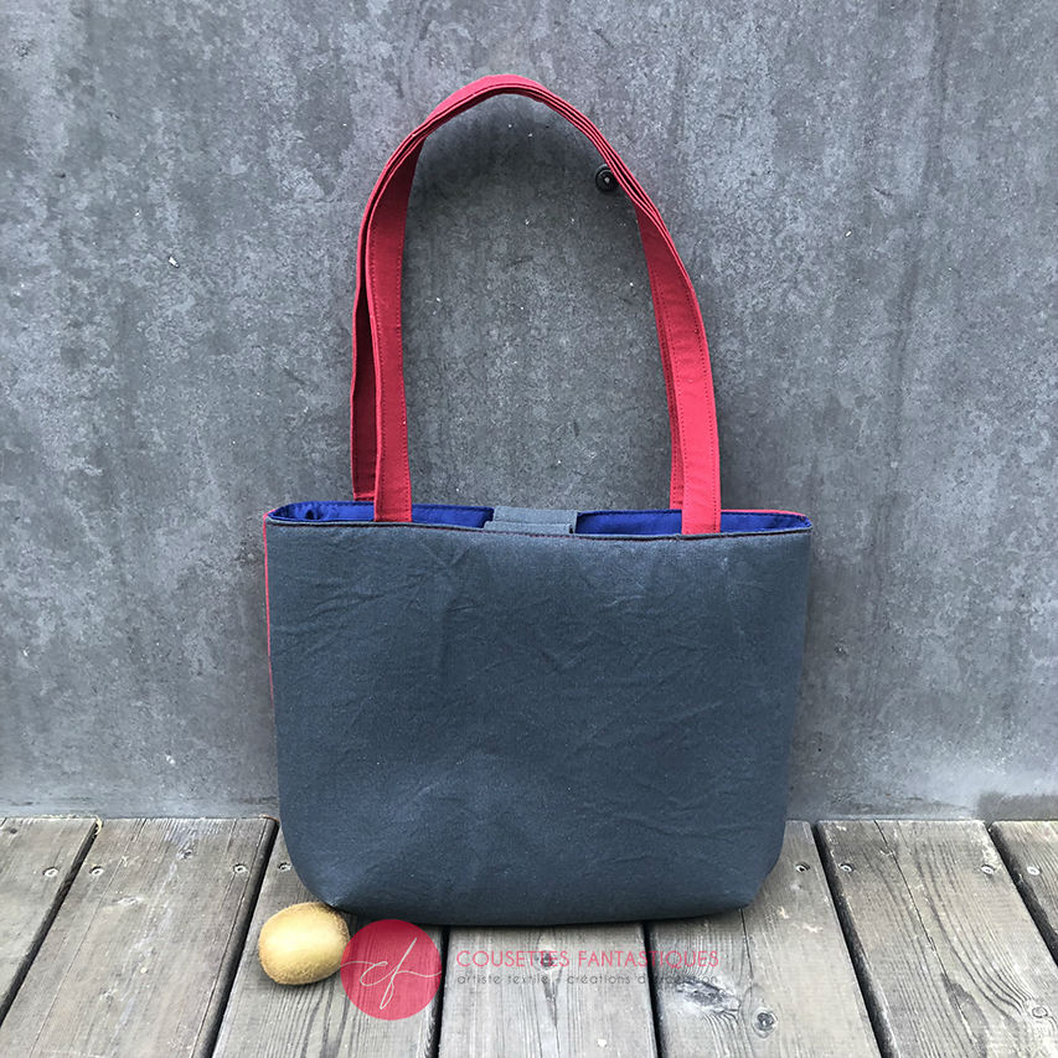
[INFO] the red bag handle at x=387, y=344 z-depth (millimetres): 1009
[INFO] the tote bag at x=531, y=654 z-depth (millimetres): 988
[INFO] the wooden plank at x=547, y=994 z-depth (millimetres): 987
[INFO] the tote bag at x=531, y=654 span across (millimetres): 373
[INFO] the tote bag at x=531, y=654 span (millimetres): 588
